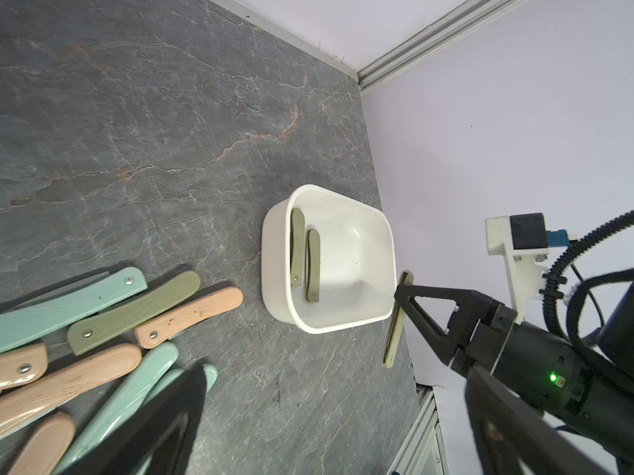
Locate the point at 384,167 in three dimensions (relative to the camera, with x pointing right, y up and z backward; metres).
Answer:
(0.159, 0.154, -0.617)

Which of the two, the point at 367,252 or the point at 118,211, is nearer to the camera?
the point at 118,211

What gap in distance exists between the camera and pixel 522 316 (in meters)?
0.192

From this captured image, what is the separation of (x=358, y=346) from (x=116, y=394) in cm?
33.7

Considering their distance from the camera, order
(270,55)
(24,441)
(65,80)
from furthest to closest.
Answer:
(270,55)
(65,80)
(24,441)

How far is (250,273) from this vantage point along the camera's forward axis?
32.1 centimetres

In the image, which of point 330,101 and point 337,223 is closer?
point 337,223

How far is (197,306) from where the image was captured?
263 millimetres

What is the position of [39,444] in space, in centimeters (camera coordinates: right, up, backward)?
(-17.9, -12.5, -18.1)

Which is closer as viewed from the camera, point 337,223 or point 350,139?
point 337,223

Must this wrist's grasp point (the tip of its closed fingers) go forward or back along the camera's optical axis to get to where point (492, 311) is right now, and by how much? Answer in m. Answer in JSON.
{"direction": "forward", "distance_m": 0.099}

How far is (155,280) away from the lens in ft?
0.820

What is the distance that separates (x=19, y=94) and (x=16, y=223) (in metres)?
0.089

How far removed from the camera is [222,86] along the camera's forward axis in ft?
1.076

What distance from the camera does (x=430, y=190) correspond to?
567 mm

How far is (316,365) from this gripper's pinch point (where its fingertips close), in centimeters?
30.9

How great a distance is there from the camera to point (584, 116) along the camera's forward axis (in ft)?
1.386

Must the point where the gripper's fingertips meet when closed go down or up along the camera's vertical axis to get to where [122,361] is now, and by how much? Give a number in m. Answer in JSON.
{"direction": "down", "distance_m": 0.042}

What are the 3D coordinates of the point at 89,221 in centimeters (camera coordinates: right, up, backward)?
(-18.2, 1.2, -22.1)

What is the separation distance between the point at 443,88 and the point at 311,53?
278mm

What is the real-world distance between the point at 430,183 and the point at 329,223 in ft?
0.894

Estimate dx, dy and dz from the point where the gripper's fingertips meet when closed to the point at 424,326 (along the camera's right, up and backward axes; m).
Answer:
(0.085, -0.019, -0.120)

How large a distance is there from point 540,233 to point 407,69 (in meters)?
0.504

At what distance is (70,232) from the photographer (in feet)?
0.693

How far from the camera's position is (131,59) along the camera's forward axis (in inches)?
10.17

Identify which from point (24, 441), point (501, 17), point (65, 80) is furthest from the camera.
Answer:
point (501, 17)

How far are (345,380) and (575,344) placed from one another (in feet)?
1.022
